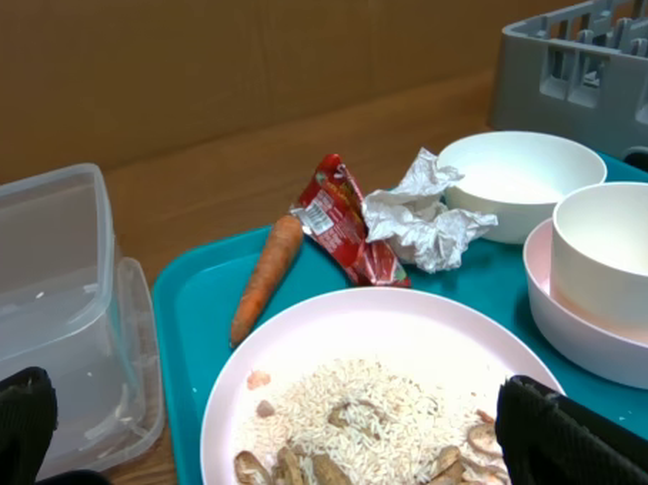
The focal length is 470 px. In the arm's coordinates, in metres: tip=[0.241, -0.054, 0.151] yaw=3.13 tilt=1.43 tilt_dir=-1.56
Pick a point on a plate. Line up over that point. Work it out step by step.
Plate: at (393, 327)
Spot straight below the gripper: below the image
Gap right in the image ≈ 0.054 m
Gap up in the image ≈ 0.148 m
Image right, in the arm's axes = (cos(yaw), sin(yaw)) = (cos(3.13), sin(3.13)) = (-1.000, 0.012)
Image up, in the arm's axes = (-sin(yaw), cos(yaw)) = (-0.012, -1.000)
Move = gap right × image right + gap up × image up = 0.054 × (-1.000, 0.012) + 0.148 × (-0.012, -1.000) = (-0.056, -0.147) m
New position = tip + move = (0.241, -0.054) + (-0.056, -0.147) = (0.185, -0.201) m
Length of the move = √((-0.056)² + (-0.147)²) = 0.157 m
Lined up before the move (within 0.02 m)? 0.157 ≥ 0.02, so no
